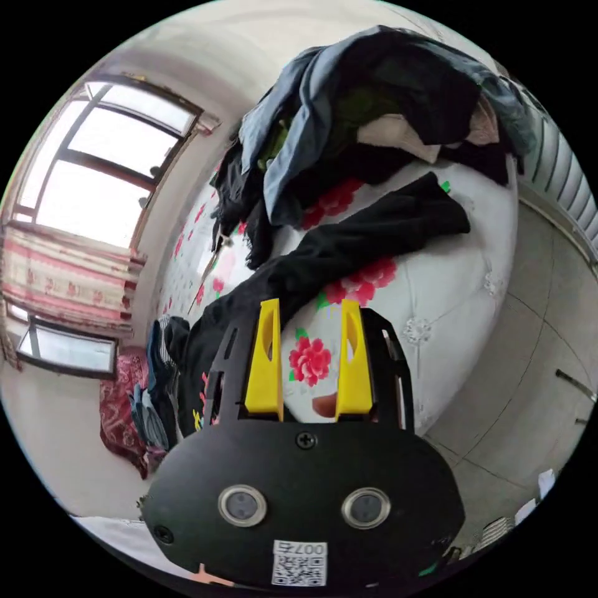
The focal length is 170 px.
* **distance to pixel (334, 352) minus distance to pixel (351, 237):** 0.04 m
* **distance to pixel (334, 304) minus distance to pixel (445, 284):** 0.12 m
* **distance to pixel (292, 394) minus distance to pixel (326, 262):** 0.05 m
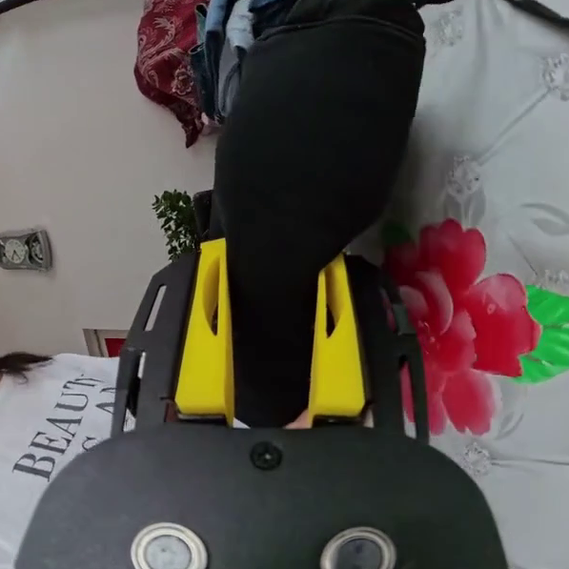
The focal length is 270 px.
* **distance to pixel (96, 332) minus distance to pixel (169, 22):** 1.00 m
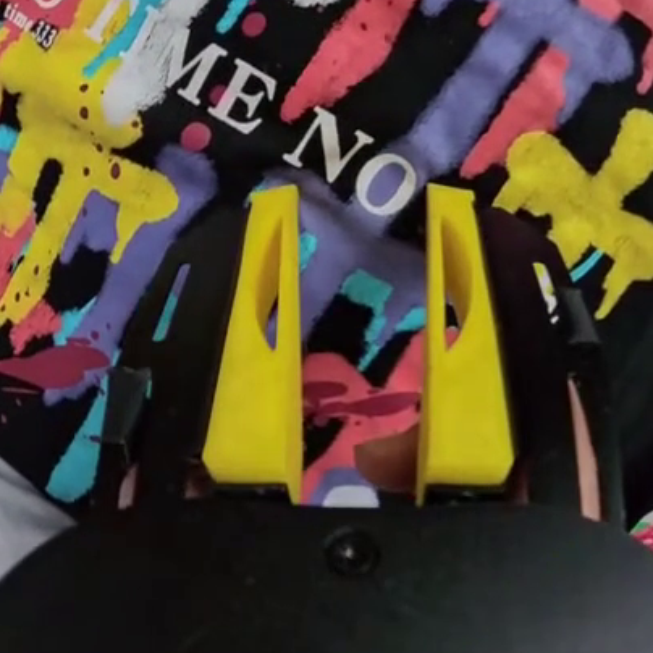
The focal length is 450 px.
* **distance to pixel (34, 398) minus distance to pixel (349, 238):** 0.05 m
